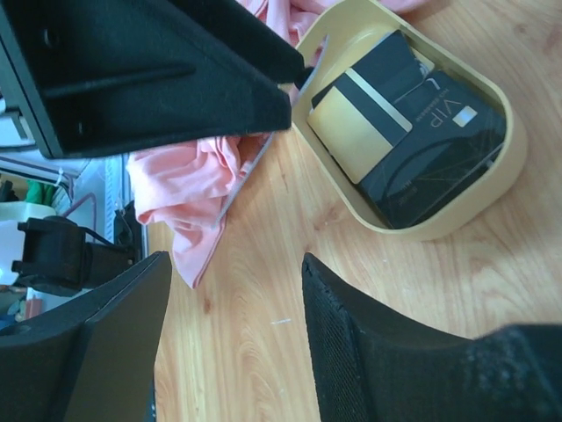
* **the point at (232, 196) vs the point at (84, 123) farther:** point at (232, 196)
* **the point at (405, 176) distance to camera (inches):** 9.7
* **the point at (432, 303) to the point at (131, 309) dist (inches):** 7.9
* **farther from viewpoint the point at (105, 143) vs the point at (131, 309):** point at (105, 143)
